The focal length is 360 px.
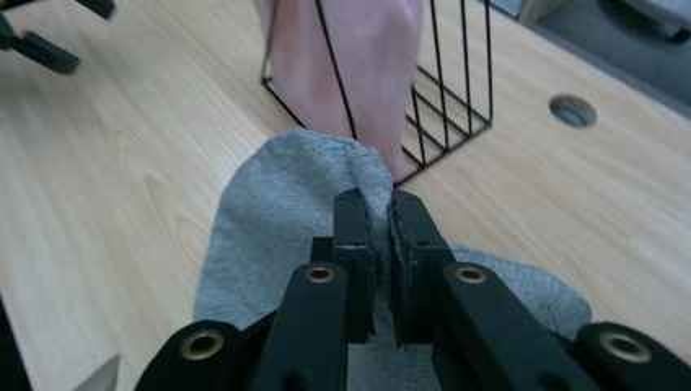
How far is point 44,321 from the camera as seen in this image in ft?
0.823

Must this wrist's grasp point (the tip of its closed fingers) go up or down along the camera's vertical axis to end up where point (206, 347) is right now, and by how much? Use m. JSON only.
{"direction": "down", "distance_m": 0.019}

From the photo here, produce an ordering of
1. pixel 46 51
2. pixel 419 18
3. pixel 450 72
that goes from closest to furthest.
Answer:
pixel 419 18
pixel 46 51
pixel 450 72

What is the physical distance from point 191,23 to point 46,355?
382 mm

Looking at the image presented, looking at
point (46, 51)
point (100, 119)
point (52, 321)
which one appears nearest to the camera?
point (52, 321)

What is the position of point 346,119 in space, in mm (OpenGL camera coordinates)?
(1, 59, -277)

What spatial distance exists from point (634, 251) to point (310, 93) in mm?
300

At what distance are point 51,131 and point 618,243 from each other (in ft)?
1.736

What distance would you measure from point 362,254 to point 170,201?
27.3cm

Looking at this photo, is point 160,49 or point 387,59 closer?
point 387,59

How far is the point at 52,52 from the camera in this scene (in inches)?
11.83

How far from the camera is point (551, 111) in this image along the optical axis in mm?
374

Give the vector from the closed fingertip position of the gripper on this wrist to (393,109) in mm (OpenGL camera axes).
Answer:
(27, 69, -147)

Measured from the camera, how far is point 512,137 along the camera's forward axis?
352 mm

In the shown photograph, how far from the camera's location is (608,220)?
305mm

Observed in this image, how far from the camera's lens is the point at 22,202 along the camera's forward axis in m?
0.301

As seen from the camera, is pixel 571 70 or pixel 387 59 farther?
pixel 571 70

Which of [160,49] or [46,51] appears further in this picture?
[160,49]

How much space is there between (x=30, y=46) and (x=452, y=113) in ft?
1.253

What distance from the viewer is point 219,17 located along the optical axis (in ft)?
1.472

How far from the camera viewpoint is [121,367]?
23.6cm

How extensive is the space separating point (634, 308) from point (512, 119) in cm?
19.7

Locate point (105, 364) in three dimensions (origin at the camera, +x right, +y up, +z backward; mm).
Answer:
(-162, -114, -237)

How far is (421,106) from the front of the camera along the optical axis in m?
0.371

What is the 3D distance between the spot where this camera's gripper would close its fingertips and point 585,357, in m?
0.067

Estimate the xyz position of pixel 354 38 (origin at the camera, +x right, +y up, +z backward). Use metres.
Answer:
(0.006, 0.101, -0.227)

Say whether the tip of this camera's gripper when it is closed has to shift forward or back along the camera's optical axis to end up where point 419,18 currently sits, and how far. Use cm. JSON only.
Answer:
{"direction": "forward", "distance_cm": 10.6}
